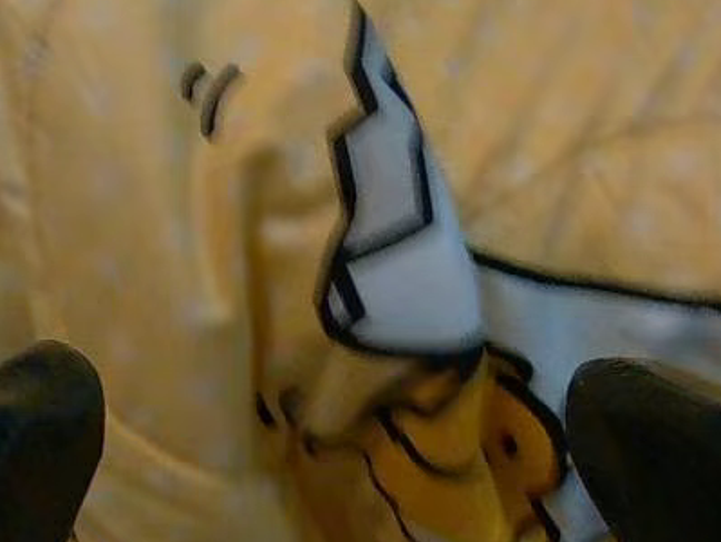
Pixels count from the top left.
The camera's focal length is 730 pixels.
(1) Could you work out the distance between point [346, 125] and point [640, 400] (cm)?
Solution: 13.7 centimeters.
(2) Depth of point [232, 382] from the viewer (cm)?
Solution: 21.4 centimeters.
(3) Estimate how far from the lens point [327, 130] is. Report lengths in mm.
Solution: 211 millimeters.
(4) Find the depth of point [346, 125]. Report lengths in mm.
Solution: 210 millimeters.
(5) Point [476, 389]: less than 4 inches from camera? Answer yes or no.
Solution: No.
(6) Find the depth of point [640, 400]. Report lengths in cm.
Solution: 9.0 centimeters.
